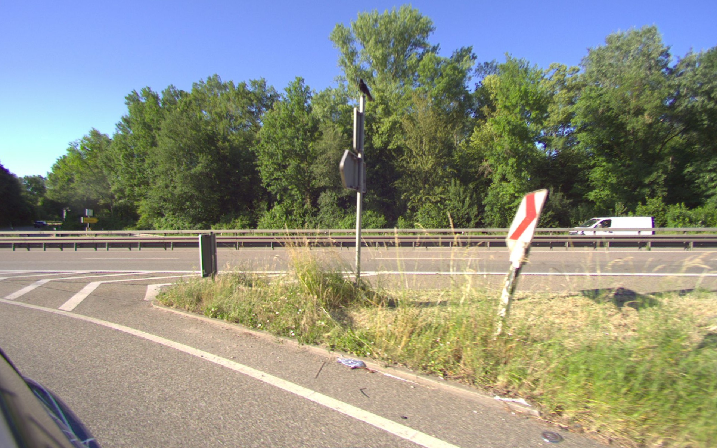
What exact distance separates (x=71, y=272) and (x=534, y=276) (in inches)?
526

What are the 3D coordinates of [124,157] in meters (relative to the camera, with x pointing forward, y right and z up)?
(47.79, -29.29, 8.15)

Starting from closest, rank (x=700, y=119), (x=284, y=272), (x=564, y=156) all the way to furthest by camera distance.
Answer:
(x=284, y=272)
(x=700, y=119)
(x=564, y=156)

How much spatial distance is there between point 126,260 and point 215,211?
1295 inches

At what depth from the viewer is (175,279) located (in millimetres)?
9817

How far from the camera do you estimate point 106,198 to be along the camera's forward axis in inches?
2464

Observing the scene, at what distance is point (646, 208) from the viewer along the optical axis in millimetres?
34658

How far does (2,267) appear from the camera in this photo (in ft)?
43.7

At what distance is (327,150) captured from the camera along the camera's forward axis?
39.1 meters

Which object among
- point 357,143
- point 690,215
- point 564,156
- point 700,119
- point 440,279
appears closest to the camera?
point 357,143

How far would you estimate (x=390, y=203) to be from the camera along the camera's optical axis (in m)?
43.3

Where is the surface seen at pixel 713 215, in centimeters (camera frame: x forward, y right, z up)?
(3494, 3383, 70)

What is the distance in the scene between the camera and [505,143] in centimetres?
3331

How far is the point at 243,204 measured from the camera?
170 feet

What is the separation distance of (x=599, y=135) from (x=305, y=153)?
3019 cm

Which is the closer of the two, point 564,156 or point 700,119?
point 700,119

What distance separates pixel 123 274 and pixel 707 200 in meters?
50.1

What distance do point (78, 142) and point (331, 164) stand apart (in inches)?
1798

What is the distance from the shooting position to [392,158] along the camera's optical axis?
4439 cm

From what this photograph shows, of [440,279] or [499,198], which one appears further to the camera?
[499,198]

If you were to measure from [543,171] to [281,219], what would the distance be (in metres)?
32.4

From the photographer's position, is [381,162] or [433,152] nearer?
[433,152]

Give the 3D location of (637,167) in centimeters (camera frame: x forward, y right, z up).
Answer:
(3891, 2969, 562)
